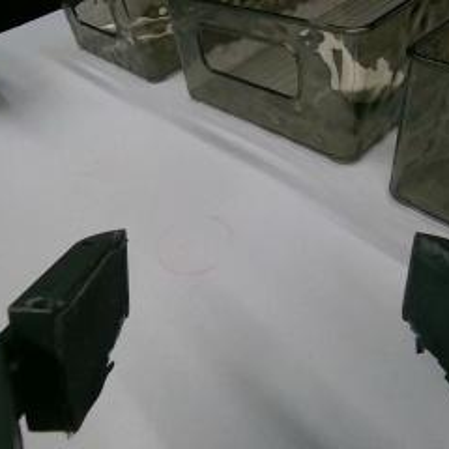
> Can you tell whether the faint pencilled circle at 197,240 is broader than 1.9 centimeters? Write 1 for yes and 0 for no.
1
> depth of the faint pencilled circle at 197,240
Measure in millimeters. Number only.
213
